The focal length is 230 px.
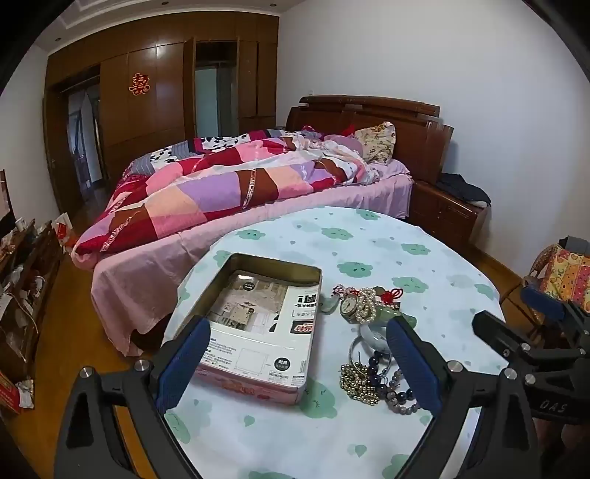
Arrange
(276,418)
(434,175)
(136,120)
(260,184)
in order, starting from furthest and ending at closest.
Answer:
(136,120) > (434,175) > (260,184) > (276,418)

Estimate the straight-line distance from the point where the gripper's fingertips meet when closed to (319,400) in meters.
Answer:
0.15

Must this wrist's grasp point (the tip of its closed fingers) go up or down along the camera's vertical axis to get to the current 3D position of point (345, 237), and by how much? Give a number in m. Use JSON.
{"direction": "up", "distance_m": 0.071}

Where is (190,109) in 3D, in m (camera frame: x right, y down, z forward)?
(-1.387, -1.883, 2.269)

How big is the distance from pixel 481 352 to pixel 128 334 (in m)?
1.14

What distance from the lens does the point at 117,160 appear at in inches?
83.55

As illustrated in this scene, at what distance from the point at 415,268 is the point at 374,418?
305 mm

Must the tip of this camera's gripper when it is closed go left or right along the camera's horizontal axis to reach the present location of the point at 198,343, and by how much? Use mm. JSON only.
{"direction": "left", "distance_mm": 46}

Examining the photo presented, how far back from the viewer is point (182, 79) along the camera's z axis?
2.09 m

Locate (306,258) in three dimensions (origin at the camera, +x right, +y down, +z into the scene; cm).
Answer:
(1.8, 1.0, 43.4)

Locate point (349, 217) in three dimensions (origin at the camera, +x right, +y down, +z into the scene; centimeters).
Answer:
(13.3, -9.3, 56.0)

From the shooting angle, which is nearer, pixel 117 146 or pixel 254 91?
pixel 117 146

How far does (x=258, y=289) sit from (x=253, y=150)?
1.10 m

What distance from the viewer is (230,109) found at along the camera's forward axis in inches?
111.98

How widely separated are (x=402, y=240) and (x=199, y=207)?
2.368ft

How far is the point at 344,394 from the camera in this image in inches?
8.70

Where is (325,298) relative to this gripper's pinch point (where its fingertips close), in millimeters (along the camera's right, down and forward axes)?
(44, 36, 225)

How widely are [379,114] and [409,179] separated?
0.70m

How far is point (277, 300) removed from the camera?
341 mm

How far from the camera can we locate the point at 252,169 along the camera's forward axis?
1.02 metres

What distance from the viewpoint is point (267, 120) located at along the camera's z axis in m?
3.13

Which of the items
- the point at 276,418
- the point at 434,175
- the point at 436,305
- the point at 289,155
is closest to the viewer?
the point at 276,418

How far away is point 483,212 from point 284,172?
1.32m

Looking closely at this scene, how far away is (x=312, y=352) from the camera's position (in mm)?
272

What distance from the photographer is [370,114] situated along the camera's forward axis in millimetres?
1683

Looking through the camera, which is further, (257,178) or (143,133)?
(143,133)
